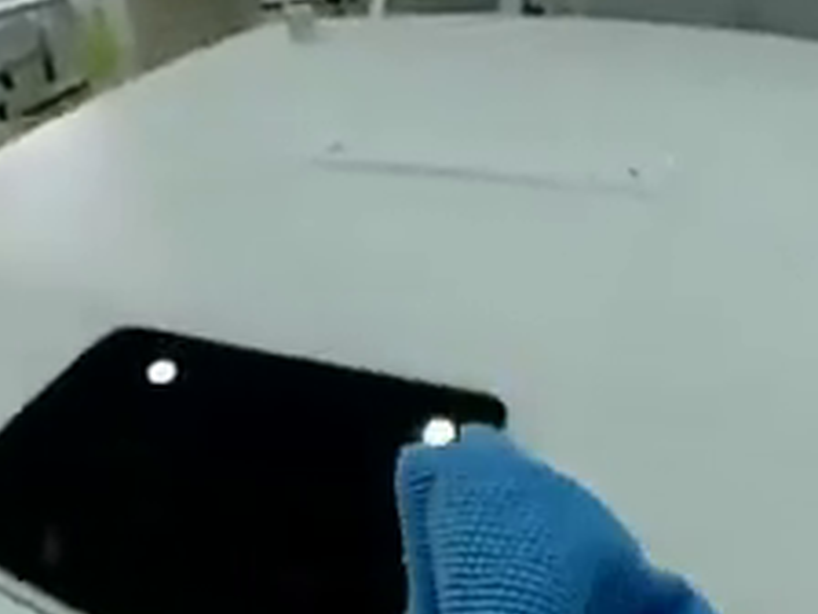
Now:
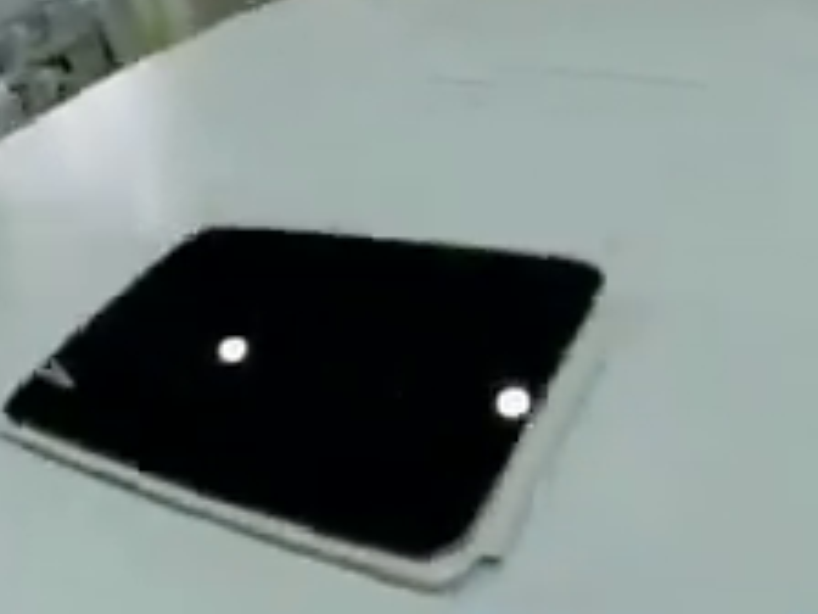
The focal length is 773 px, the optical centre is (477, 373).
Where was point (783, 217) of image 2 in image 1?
[696, 335]
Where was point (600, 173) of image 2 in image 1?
[516, 279]
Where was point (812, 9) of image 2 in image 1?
[747, 79]
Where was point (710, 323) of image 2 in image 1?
[612, 461]
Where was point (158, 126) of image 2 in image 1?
[84, 190]
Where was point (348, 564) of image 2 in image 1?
out of view
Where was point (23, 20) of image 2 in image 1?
out of view
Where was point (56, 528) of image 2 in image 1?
out of view
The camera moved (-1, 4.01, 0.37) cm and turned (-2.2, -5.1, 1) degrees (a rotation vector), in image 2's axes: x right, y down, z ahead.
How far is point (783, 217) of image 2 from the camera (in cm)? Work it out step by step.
In image 1: (696, 335)
Lens distortion: too large to triangulate
Depth: about 33.9 cm
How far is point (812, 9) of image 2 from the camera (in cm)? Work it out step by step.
In image 1: (747, 79)
Lens distortion: too large to triangulate
Depth: about 68.1 cm
